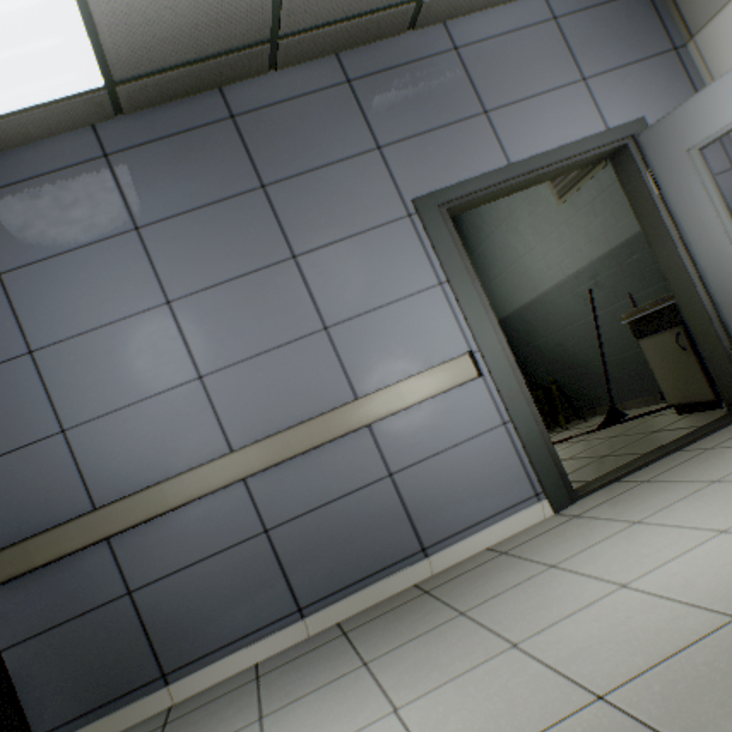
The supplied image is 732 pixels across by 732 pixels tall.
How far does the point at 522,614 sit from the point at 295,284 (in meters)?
2.22

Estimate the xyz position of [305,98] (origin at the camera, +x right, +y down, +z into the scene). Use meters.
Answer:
(-0.41, -1.70, 3.69)

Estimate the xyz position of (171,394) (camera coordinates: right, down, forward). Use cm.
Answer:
(-114, 17, 310)

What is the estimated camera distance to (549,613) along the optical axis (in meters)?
2.14

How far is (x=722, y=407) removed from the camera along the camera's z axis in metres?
4.45

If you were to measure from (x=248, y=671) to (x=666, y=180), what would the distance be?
4092 mm

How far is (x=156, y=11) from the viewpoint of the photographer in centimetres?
285

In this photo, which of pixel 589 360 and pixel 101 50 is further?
pixel 589 360

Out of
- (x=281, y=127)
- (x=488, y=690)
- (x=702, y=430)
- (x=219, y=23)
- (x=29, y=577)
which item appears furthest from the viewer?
(x=702, y=430)

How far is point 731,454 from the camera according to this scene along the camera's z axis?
324 centimetres

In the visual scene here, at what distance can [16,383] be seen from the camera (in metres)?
2.93

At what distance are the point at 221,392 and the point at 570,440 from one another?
13.2 ft

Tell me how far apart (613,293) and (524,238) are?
140 cm

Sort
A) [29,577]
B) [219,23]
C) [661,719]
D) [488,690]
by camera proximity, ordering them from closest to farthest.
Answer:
[661,719]
[488,690]
[29,577]
[219,23]

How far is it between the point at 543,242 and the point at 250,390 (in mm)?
4547

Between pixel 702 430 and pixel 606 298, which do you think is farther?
pixel 606 298

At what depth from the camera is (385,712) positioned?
1854mm

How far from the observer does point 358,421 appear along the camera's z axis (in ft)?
10.7

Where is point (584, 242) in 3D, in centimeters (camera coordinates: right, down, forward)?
(222, -124, 599)

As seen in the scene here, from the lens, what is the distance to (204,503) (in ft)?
9.89

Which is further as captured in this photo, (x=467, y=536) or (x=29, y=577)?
(x=467, y=536)

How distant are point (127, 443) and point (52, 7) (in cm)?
212

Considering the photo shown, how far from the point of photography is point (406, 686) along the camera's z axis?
6.51 feet
